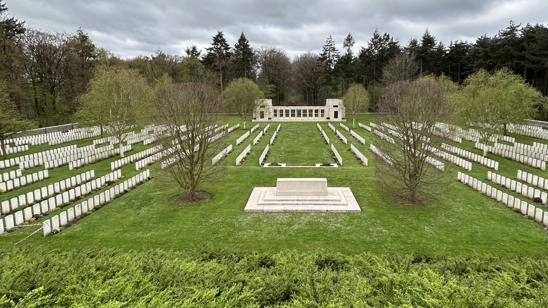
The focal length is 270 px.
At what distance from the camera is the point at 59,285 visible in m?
6.52

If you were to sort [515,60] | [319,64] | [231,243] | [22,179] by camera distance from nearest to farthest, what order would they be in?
[231,243], [22,179], [515,60], [319,64]

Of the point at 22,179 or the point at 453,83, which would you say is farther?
the point at 453,83

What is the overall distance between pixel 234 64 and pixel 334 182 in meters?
54.9

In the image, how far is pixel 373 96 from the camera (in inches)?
2426

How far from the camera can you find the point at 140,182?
61.5 feet

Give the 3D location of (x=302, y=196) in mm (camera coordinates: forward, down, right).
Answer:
(14816, 2186, 1596)

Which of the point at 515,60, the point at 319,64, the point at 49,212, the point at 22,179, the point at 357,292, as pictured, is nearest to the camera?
the point at 357,292

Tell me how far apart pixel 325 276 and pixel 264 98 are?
175 ft

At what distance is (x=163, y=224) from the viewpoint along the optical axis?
42.0 ft

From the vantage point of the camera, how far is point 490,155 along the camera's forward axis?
24.4 m

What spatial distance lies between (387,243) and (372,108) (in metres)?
57.7

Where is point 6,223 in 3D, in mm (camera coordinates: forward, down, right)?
(12256, 2796, -11007)

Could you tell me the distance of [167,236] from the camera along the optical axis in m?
11.7

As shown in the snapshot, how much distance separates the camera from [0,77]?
33.0 m

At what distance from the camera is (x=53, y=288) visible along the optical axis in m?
6.47

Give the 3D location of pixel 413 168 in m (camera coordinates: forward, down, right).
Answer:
(13.87, 0.70, 7.33)

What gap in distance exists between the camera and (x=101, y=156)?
25.7 m

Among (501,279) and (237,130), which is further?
(237,130)

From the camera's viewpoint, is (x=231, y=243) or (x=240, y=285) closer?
(x=240, y=285)

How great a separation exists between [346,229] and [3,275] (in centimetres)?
1054

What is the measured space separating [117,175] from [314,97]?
193ft

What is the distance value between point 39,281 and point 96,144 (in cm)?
2965
